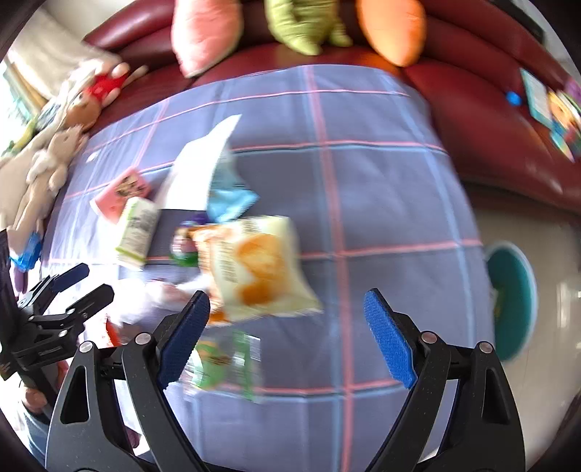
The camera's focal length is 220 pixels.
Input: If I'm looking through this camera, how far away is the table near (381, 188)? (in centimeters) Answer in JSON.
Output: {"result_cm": 26.5}
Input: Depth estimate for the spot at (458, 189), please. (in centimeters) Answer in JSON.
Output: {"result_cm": 25.2}
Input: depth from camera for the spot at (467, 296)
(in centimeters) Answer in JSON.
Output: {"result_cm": 20.0}
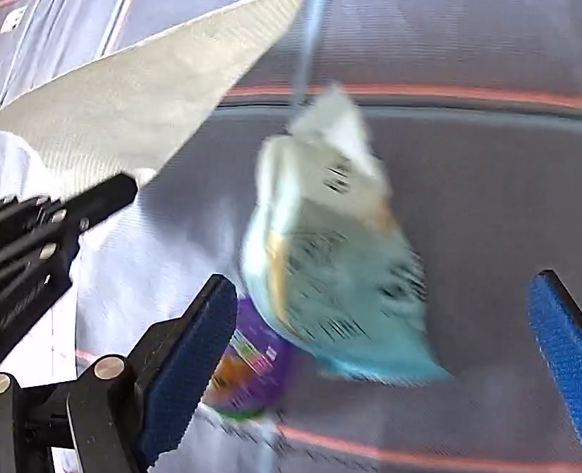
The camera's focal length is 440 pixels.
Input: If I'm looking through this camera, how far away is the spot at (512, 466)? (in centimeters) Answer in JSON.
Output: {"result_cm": 15.0}
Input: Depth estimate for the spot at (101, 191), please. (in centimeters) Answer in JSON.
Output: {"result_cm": 20.5}
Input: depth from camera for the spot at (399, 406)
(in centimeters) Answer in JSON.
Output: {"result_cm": 17.3}
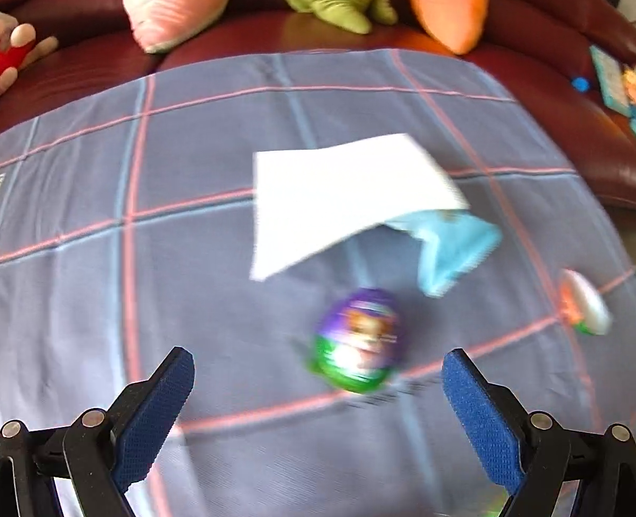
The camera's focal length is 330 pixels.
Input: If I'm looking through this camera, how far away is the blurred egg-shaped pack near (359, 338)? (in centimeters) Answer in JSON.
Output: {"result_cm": 18.4}
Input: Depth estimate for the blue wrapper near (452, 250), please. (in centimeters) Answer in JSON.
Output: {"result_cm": 19.6}
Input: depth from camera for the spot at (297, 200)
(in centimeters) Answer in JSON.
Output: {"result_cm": 23.8}
